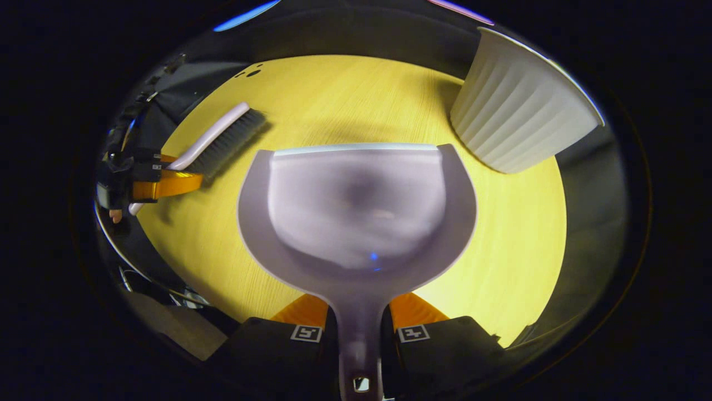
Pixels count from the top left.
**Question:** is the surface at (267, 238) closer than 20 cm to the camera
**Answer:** yes

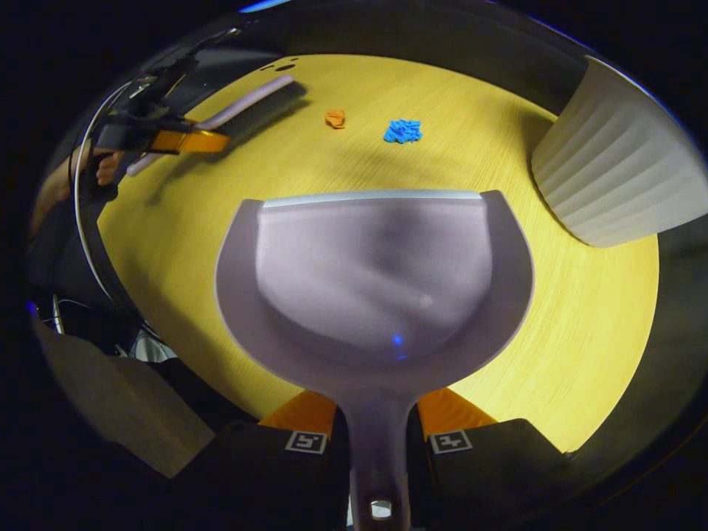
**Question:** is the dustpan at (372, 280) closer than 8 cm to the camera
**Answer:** no

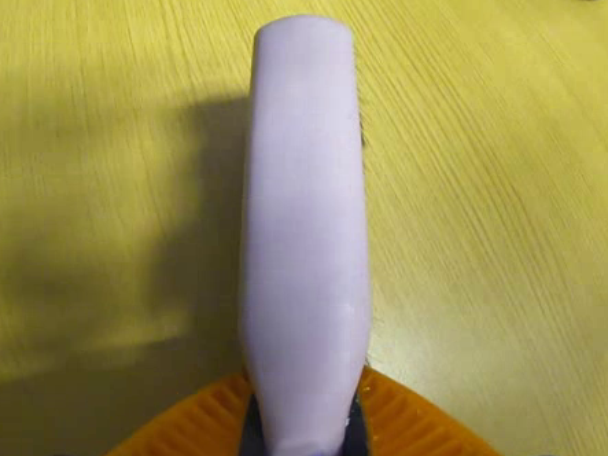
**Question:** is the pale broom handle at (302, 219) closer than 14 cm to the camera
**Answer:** yes

